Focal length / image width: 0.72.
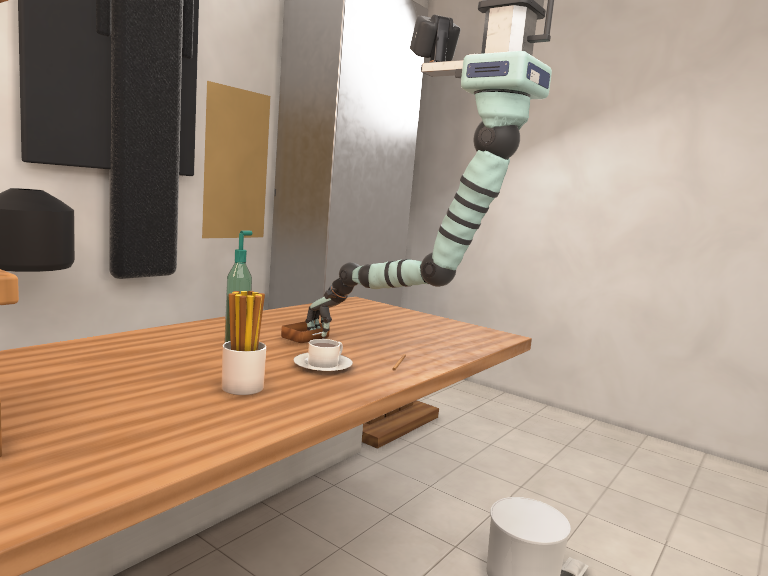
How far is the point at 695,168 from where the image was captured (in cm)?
299.6

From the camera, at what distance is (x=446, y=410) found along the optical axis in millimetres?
3365

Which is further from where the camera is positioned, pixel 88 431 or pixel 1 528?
pixel 88 431

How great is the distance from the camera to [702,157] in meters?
2.973

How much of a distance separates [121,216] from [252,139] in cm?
85.9

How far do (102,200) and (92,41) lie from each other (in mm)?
609

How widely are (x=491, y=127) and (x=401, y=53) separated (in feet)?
6.334

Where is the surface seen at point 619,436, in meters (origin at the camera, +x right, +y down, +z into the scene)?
(1.346, 0.849, 3.205)

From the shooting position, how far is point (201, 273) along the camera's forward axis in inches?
109.35

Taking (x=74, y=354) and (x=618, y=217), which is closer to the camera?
(x=74, y=354)

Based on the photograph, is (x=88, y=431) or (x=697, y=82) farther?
(x=697, y=82)

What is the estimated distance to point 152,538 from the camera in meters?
1.855

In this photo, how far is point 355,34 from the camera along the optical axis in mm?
2754

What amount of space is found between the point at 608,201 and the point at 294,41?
1.966 metres

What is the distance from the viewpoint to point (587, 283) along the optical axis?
11.119ft

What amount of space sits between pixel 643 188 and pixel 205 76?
7.853 ft

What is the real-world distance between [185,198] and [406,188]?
1.279 m

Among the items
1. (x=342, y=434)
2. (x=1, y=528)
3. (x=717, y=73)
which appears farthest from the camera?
(x=717, y=73)

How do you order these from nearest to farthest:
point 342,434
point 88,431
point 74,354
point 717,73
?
point 88,431 → point 74,354 → point 342,434 → point 717,73

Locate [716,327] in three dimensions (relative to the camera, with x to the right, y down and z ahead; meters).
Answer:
(1.779, 0.211, 3.001)

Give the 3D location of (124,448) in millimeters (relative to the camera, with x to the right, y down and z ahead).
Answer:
(-483, 299, 1043)

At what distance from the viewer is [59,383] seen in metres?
1.322

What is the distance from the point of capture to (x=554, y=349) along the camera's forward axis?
3548 millimetres
